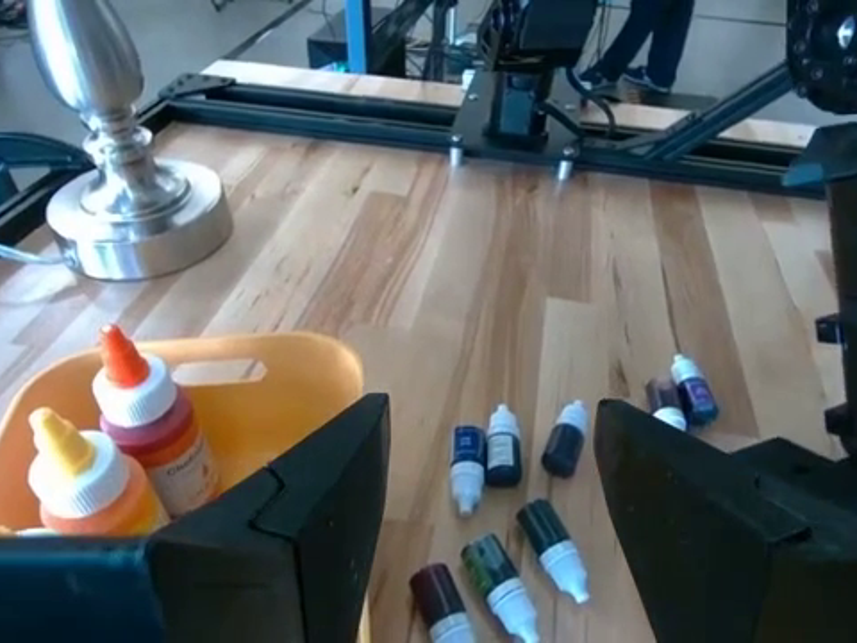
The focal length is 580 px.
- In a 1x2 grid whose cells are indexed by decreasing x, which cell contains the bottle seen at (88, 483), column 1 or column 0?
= column 1
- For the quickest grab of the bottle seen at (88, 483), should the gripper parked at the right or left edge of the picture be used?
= left
